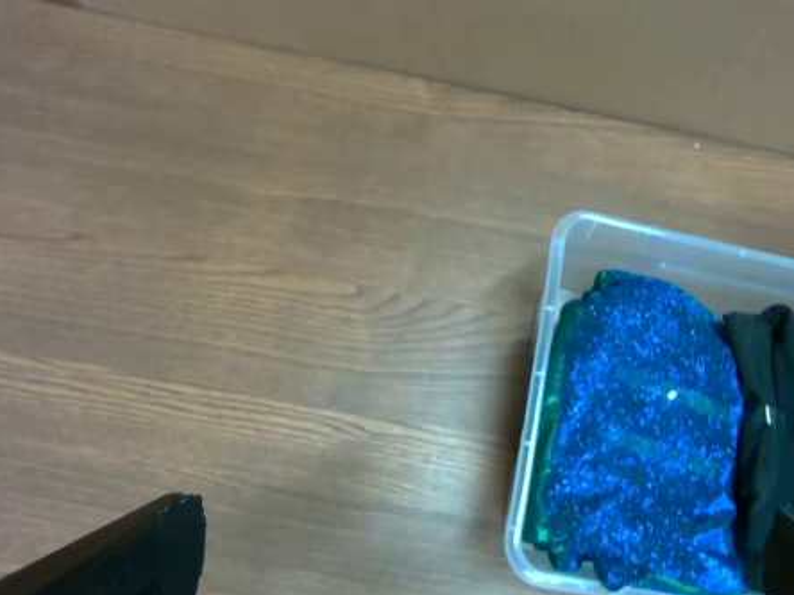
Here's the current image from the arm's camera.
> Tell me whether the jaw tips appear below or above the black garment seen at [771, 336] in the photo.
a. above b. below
b. below
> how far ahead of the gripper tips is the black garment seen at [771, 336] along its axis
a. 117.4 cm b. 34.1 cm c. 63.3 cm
b. 34.1 cm
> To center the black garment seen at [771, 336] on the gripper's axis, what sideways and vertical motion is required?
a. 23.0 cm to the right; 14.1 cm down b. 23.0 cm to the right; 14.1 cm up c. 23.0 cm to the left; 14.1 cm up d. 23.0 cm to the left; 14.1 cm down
a. 23.0 cm to the right; 14.1 cm down
